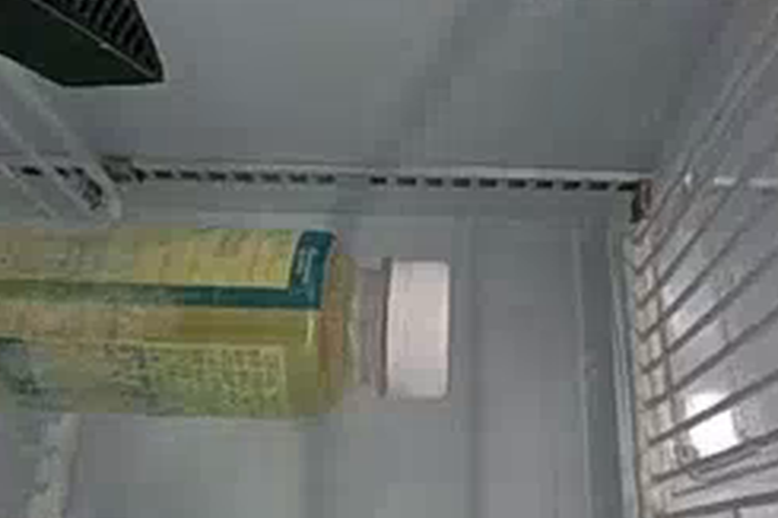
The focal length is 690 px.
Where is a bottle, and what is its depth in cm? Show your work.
Location: (182, 322)
Endpoints: (145, 411), (150, 230)
Size in pixels = sqrt((150 - 145)**2 + (411 - 230)**2) = 181 px
Actual size ~ 5.0 cm
Depth = focal length * actual size / size in pixels = 690 * 5.0 / 181 = 19.1 cm
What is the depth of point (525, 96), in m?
0.294
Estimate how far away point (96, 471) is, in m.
0.342
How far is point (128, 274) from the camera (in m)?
0.181
